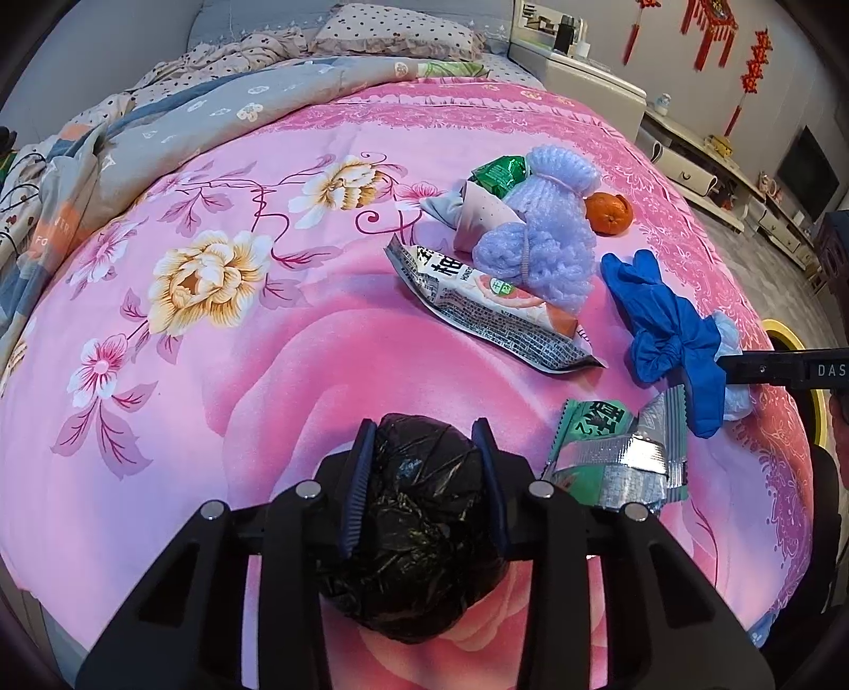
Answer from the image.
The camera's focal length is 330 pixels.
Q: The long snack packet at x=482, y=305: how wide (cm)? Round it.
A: 3 cm
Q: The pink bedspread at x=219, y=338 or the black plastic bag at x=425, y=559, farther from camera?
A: the pink bedspread
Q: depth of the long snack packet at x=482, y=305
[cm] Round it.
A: 16 cm
